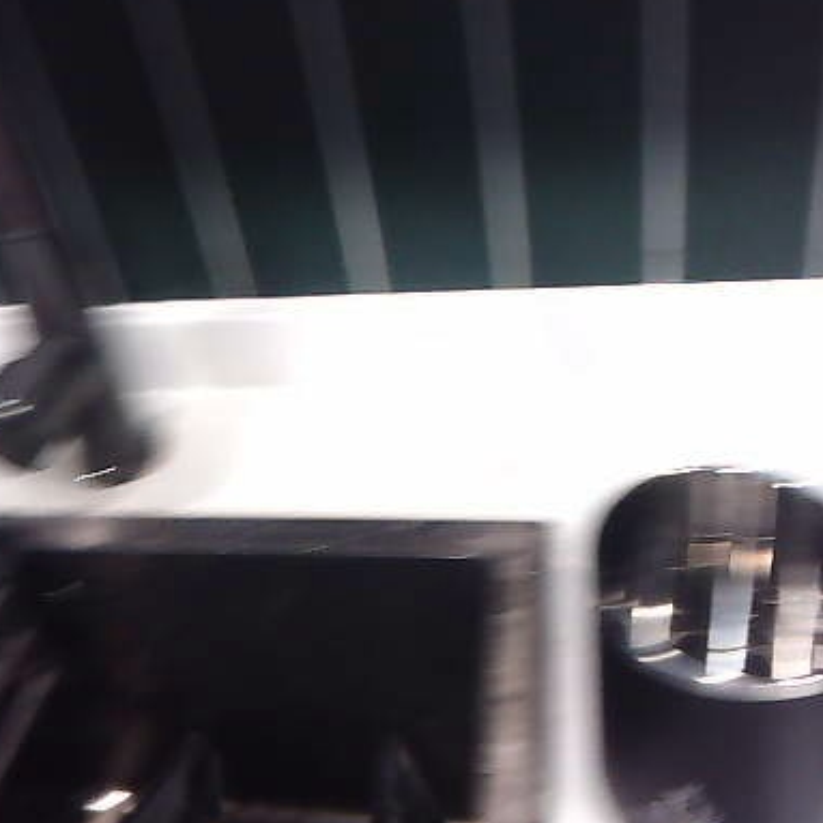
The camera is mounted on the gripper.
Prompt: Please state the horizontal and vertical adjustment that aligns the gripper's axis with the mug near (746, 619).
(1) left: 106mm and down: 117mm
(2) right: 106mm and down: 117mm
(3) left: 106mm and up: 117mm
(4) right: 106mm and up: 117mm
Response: (2)

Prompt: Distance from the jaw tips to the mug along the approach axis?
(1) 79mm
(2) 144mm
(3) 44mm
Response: (2)

